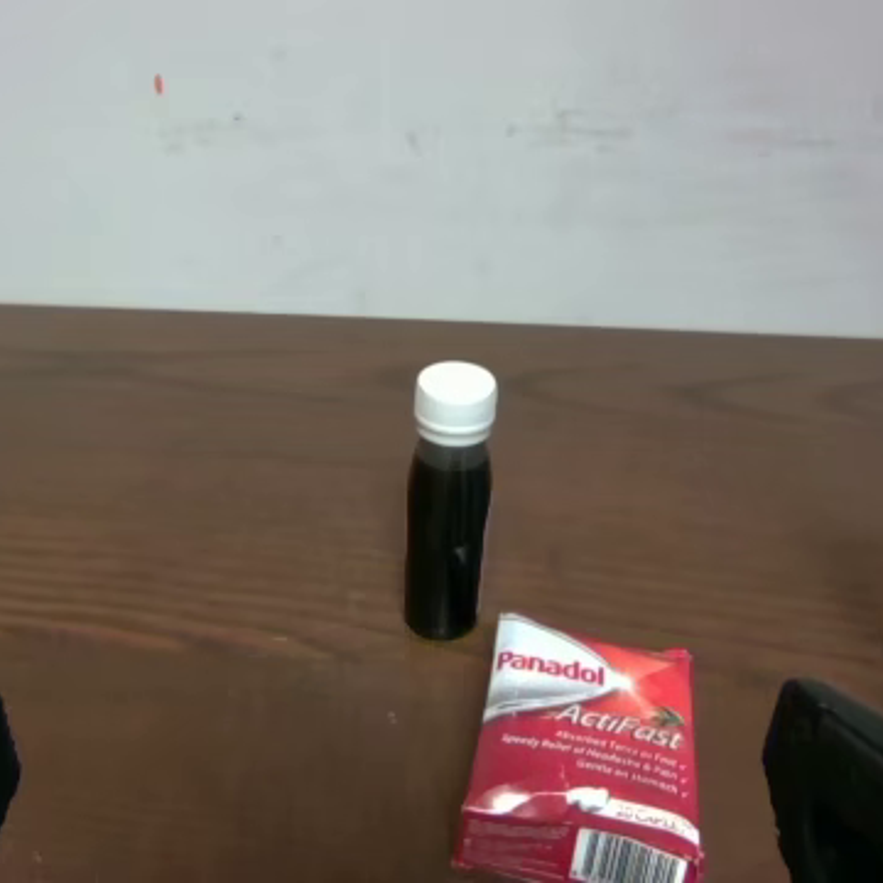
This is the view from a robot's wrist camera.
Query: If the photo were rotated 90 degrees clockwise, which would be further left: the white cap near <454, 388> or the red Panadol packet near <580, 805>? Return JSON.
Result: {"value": "the red Panadol packet"}
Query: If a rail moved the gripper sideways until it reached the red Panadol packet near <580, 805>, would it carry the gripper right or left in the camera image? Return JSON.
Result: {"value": "right"}
